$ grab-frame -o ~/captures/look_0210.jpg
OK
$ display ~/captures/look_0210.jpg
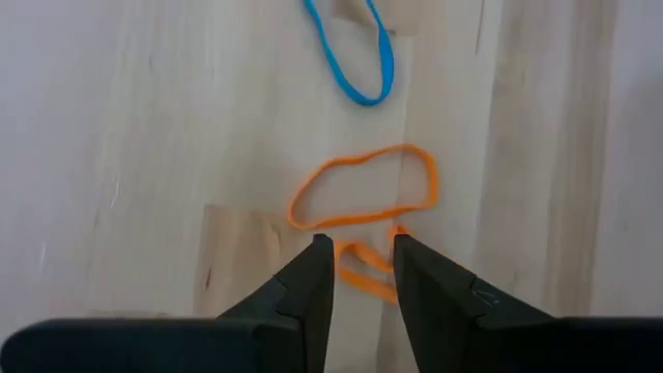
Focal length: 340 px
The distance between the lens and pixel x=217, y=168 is 14.4 centimetres.
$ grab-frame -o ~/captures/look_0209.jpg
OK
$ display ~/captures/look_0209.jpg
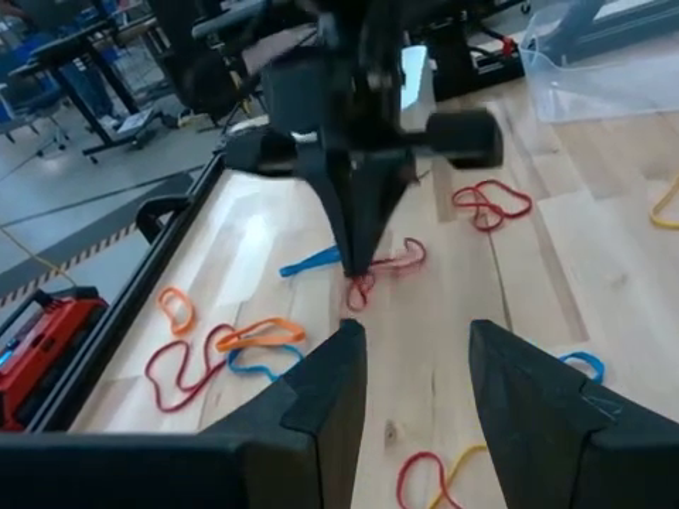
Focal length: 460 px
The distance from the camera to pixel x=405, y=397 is 28.7 centimetres.
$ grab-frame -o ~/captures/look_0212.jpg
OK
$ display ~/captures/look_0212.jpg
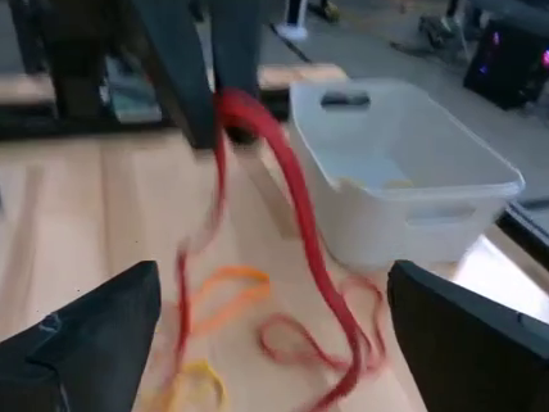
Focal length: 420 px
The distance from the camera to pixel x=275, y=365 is 26.2 centimetres.
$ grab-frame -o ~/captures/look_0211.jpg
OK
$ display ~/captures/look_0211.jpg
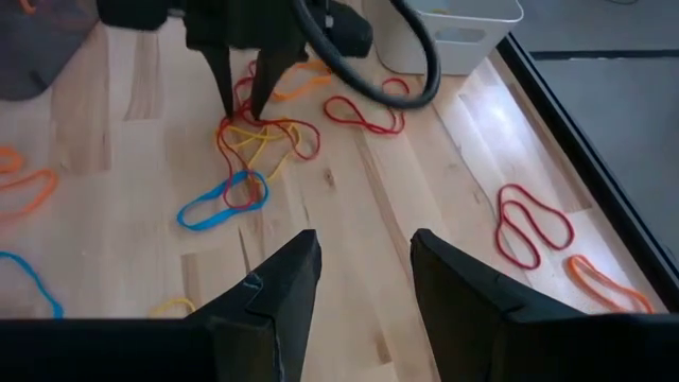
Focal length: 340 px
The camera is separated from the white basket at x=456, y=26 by 33.2 centimetres.
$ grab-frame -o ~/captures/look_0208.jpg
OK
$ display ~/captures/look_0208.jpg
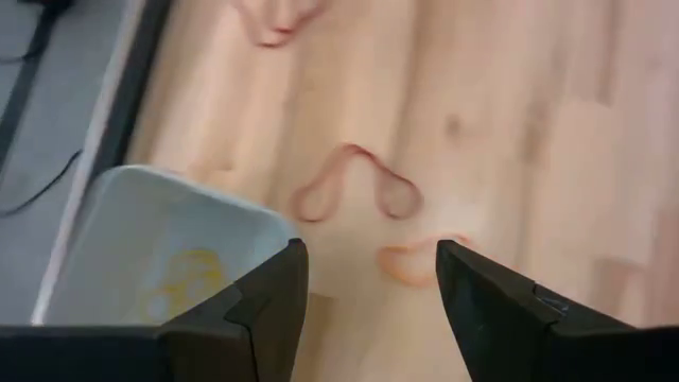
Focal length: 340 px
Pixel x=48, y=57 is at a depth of 128.3 centimetres.
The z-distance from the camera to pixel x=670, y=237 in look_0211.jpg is 151.0 centimetres.
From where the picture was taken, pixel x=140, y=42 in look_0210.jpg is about 13.7 centimetres away.
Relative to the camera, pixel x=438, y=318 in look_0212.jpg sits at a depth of 8.6 centimetres.
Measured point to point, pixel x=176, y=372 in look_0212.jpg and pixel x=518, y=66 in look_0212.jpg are 325.4 centimetres apart.
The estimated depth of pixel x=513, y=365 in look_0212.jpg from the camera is 6.8 centimetres.
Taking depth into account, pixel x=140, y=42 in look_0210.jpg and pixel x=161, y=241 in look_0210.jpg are 8.2 centimetres apart.
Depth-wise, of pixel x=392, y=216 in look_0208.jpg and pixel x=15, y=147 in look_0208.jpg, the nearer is pixel x=392, y=216 in look_0208.jpg.
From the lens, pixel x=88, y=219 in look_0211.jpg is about 25.0 centimetres away.
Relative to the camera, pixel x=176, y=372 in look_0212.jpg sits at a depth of 24.6 centimetres.
